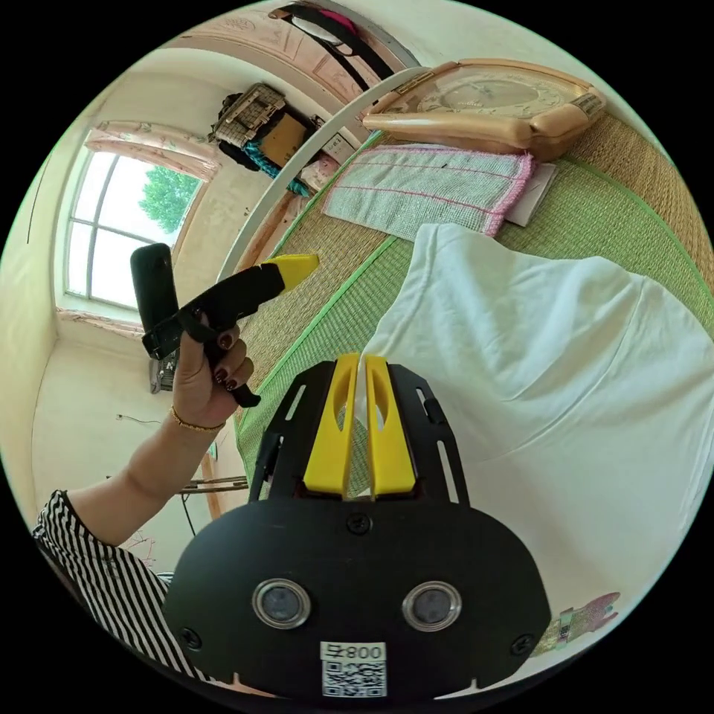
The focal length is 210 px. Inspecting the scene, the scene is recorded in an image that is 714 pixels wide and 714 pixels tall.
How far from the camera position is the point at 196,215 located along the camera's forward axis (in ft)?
5.25

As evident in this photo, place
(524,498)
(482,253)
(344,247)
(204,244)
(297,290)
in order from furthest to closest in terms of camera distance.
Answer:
(204,244) > (297,290) > (344,247) > (482,253) > (524,498)

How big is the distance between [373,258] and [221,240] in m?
2.84

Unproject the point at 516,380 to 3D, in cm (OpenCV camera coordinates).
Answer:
(11.6, 1.4, 12.9)

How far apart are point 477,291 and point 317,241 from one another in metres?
0.31

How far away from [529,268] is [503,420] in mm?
125

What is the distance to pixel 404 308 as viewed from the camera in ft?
0.68

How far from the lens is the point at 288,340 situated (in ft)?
1.12

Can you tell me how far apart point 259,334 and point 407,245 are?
34.9cm

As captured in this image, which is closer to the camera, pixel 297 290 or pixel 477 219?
pixel 477 219

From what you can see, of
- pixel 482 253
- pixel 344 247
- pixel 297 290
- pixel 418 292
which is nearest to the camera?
pixel 482 253

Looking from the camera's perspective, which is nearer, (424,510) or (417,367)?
(424,510)

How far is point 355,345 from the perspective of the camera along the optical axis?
24.6 cm

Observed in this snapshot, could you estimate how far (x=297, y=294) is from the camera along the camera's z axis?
34.8 centimetres

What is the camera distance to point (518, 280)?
0.439 ft

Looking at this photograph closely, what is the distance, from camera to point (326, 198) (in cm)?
34.0

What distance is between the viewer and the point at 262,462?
0.212 feet

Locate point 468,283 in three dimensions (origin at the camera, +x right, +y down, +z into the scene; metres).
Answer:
(0.094, -0.068, 0.161)

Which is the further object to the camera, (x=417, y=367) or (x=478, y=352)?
(x=417, y=367)

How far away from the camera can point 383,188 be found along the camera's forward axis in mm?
240

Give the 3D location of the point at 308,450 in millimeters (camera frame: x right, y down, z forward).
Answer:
(-18, 31, 68)

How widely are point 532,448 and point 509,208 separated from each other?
0.21 metres

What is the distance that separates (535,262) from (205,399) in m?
0.32
